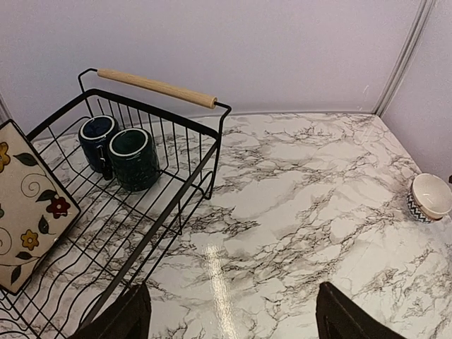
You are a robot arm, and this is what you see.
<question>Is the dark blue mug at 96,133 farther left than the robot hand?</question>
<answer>yep</answer>
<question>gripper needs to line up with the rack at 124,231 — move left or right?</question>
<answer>left</answer>
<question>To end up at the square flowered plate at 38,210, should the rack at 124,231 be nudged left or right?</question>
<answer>left</answer>
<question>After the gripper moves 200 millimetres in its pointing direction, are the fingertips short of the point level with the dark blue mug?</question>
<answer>yep</answer>
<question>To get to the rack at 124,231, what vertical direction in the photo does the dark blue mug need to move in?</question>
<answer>down</answer>
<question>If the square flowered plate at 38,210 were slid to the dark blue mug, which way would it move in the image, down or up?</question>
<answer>up</answer>
